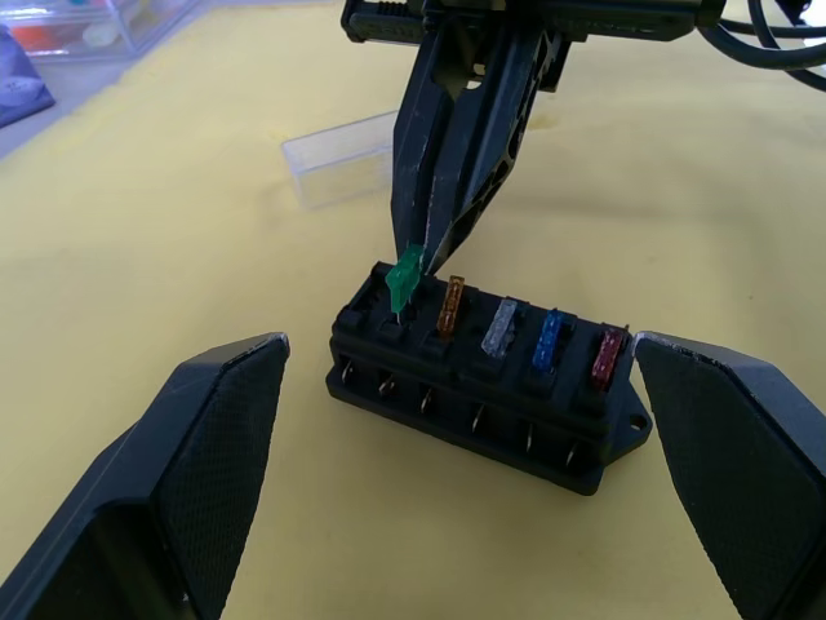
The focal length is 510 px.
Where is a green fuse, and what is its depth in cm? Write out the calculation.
Position in the image: (403, 278)
Endpoints: (391, 299), (421, 246)
Size in pixels = sqrt((421 - 391)**2 + (299 - 246)**2) = 61 px
True size ~ 1.8 cm
Depth = focal length * true size / size in pixels = 510 * 1.8 / 61 = 15.0 cm
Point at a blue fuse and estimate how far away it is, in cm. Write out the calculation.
Position in the image: (546, 345)
Endpoints: (539, 371), (554, 311)
Size in pixels = sqrt((554 - 539)**2 + (371 - 311)**2) = 62 px
True size ~ 1.9 cm
Depth = focal length * true size / size in pixels = 510 * 1.9 / 62 = 15.6 cm
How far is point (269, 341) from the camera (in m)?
0.10
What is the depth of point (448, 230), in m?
0.14
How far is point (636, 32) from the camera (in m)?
0.14
